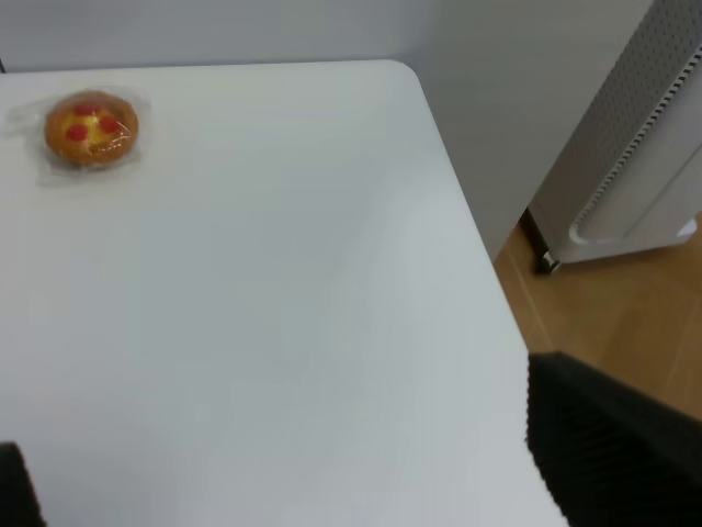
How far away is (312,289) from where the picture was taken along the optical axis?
462 mm

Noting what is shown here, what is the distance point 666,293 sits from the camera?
1.46 metres

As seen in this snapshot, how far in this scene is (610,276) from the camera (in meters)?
1.47

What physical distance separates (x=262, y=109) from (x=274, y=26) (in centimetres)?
7.3

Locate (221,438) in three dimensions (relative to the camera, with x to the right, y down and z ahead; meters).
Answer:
(-0.076, 0.102, 0.395)

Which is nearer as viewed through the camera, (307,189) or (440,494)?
(440,494)

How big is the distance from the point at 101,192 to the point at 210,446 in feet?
0.70

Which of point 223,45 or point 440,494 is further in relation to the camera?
point 223,45

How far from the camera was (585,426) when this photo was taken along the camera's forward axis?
0.10 metres

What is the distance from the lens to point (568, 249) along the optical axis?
1386 mm

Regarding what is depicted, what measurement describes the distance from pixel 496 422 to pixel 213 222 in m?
0.24

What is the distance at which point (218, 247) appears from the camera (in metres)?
0.48

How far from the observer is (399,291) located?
46.8 centimetres

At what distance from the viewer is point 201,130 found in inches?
21.25

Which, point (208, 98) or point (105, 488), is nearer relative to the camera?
point (105, 488)

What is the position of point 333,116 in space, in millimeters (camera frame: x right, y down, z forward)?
(-12, -129, 565)

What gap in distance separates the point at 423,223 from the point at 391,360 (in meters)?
0.12

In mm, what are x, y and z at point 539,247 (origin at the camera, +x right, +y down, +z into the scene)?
(431, -46, 1498)

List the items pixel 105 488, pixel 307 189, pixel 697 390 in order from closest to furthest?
pixel 105 488
pixel 307 189
pixel 697 390

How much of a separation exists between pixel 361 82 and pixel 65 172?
260mm

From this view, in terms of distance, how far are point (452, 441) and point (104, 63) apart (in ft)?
1.39

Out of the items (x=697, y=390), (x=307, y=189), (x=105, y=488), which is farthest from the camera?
(x=697, y=390)

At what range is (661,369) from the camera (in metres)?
1.34
